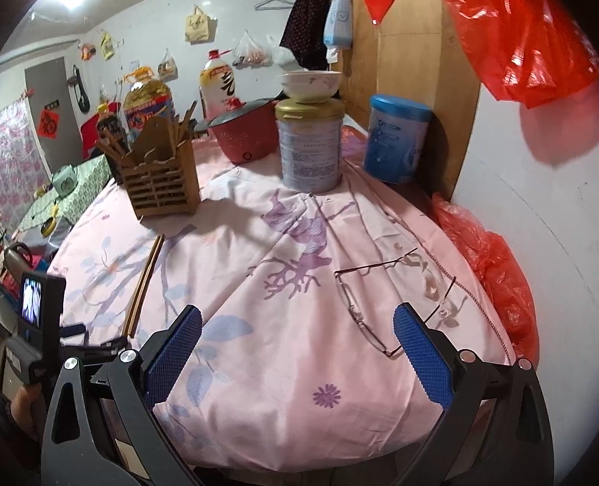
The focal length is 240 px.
Query: From the camera, how far is pixel (249, 99)? Answer in a sentence.
Result: The depth is 2253 millimeters.
Query: Depth estimate for pixel (168, 307), please. Tell me briefly.
Result: Maybe 280 millimeters.
Query: Which object, pixel (108, 261) or pixel (199, 424), has more distance to the camera? Answer in a sentence.
Result: Pixel (108, 261) is the more distant one.
Query: Depth estimate for pixel (366, 65), please. Tell me briefly.
Result: Maybe 633 millimeters.
Query: What is the depth value of pixel (331, 217)? Answer in a sentence.
Result: Pixel (331, 217) sits about 396 millimeters away.
Query: How far is pixel (168, 307) located from pixel (170, 220)? Tell me briefly.
Result: About 208 millimeters, straight-line.
